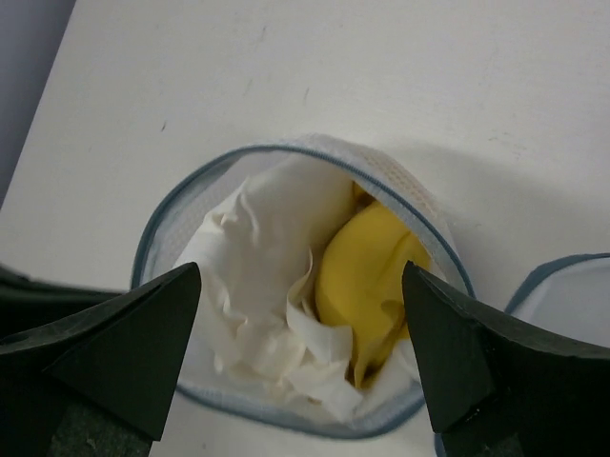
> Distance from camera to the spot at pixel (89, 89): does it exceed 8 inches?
yes
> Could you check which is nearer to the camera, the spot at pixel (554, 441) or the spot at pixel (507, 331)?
spot at pixel (554, 441)
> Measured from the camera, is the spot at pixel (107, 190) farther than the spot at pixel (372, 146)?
yes
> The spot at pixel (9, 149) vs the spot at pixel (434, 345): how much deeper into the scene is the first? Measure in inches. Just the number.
15.4
